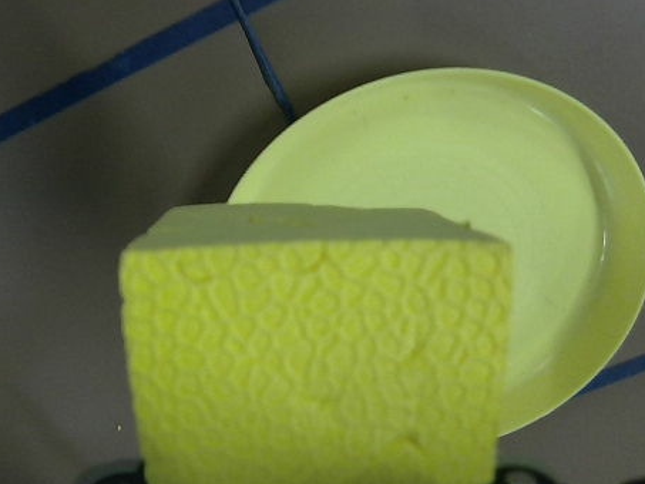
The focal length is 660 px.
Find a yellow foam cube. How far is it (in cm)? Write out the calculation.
Position in the image: (316, 348)
Endpoints: (128, 363), (503, 363)
Size in the image = 503 - 128 = 375 px
True size ≈ 6.2 cm
Distance from the camera = focal length × true size / size in the image = 660 × 6.2 / 375 = 10.9 cm
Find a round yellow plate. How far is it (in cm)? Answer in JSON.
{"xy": [494, 151], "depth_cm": 27.3}
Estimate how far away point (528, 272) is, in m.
0.296
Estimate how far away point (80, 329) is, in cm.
31.4
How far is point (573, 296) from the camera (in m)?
0.301
